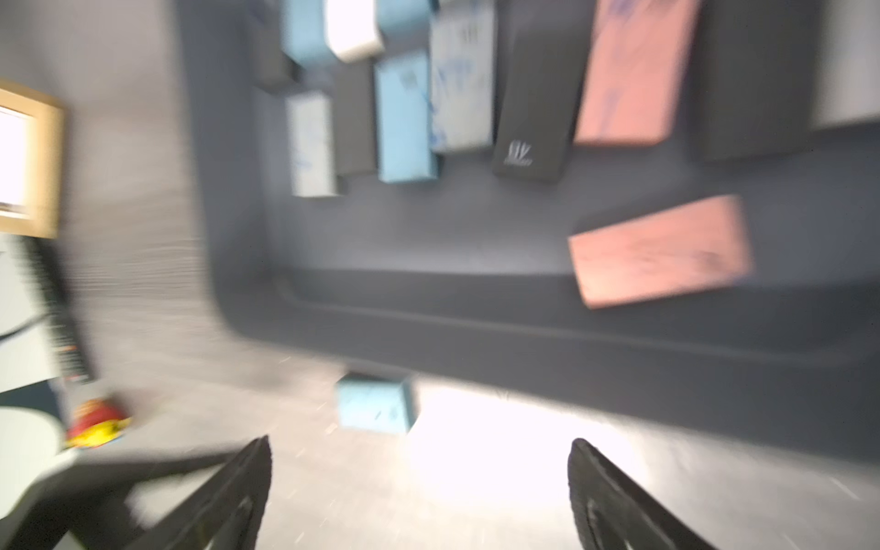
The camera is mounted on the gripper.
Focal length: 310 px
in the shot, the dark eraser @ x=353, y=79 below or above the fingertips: above
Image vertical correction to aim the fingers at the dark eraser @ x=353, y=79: up
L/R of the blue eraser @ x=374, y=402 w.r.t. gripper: left
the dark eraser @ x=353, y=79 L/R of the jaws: left
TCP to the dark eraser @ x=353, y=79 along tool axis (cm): 10.6
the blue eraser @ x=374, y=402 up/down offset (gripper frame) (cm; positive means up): -4.5
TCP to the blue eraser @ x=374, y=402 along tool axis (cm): 6.0
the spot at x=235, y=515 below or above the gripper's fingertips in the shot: below
